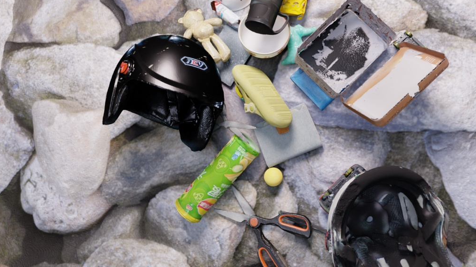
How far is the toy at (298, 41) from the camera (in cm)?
97.0
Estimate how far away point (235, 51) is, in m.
1.003
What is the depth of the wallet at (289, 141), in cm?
94.9
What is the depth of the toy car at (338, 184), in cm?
90.2
